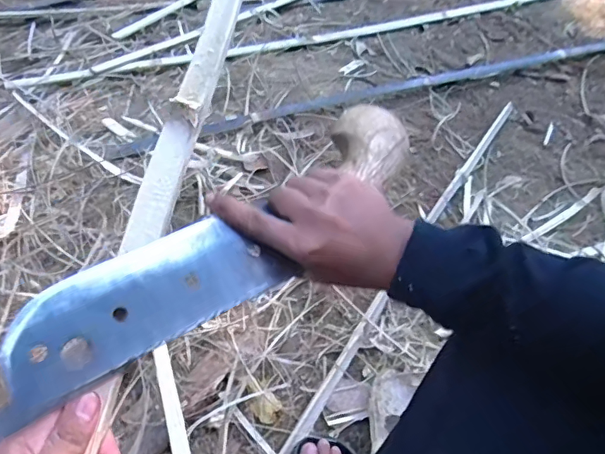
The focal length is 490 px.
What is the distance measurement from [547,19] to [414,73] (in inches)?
33.18

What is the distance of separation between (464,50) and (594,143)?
557 millimetres

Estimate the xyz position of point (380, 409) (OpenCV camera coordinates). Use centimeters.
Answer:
(11.8, 28.0, 76.5)

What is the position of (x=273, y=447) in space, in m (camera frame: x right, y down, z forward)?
(-0.046, 0.340, 0.755)

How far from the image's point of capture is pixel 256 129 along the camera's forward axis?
1258 millimetres

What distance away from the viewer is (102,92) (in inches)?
50.15

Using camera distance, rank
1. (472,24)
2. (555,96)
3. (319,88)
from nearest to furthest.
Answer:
(319,88) < (555,96) < (472,24)

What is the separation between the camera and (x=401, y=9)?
1.897 meters

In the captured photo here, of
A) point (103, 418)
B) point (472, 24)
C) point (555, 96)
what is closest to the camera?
point (103, 418)

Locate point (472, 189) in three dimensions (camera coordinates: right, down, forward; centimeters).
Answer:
(40.6, -9.0, 121.6)

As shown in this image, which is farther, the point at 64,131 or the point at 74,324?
the point at 64,131

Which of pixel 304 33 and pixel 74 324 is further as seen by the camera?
pixel 304 33

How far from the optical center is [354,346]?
0.869m

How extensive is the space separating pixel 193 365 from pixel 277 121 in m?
0.693

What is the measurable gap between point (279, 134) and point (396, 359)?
640 millimetres

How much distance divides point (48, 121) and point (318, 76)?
0.771m

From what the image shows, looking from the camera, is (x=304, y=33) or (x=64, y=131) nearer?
(x=64, y=131)

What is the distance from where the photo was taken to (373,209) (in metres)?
0.376

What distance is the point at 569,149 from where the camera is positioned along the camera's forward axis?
141.8 centimetres

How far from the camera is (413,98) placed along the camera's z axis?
58.16 inches

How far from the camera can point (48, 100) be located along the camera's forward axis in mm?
1186

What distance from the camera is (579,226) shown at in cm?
114.6

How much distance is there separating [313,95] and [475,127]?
0.464m
